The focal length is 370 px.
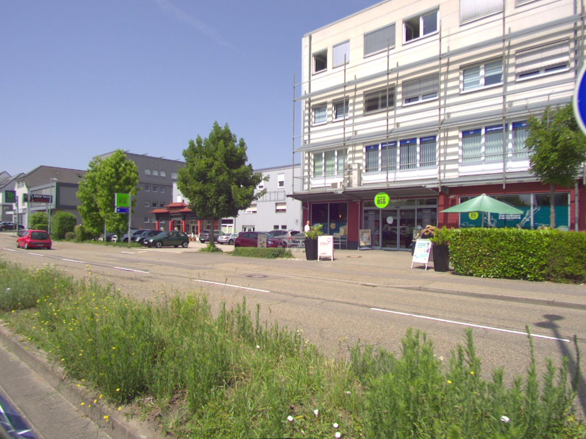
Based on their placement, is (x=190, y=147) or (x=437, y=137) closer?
(x=437, y=137)

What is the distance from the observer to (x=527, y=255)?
11.1m

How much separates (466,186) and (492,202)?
2944mm

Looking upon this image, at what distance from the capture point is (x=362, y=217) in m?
21.8

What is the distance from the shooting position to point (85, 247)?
31.1m

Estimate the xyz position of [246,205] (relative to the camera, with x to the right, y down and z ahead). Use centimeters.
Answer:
(-266, -78, 2070)

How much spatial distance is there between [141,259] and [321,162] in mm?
12578

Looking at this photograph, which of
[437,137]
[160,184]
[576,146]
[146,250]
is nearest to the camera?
[576,146]

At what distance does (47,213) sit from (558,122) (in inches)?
2274

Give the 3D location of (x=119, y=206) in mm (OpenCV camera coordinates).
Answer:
(-13592, -1022, 28394)

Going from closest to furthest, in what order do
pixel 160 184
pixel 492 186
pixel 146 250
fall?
pixel 492 186
pixel 146 250
pixel 160 184

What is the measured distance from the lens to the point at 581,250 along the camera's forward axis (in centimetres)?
1034

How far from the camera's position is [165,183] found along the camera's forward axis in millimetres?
68007

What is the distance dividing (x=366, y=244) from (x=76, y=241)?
93.0ft

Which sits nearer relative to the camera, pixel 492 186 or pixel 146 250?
pixel 492 186

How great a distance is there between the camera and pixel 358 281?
1184 cm

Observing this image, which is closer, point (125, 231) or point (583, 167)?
point (583, 167)

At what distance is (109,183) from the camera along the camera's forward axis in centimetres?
2870

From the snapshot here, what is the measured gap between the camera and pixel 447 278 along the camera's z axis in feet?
38.1

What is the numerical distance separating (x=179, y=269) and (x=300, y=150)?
11.7 meters

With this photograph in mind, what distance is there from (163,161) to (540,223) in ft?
209

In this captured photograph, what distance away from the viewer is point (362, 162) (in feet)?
71.9

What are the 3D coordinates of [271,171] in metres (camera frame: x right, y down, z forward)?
(-2.83, -6.10, 47.12)
